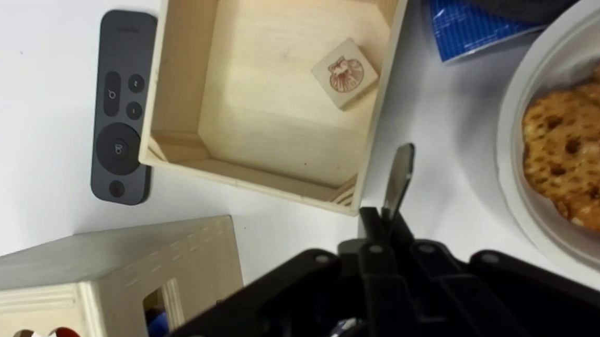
the remote range from camera: 290 mm
the small cube width (real): 29 mm
the small cube depth: 225 mm
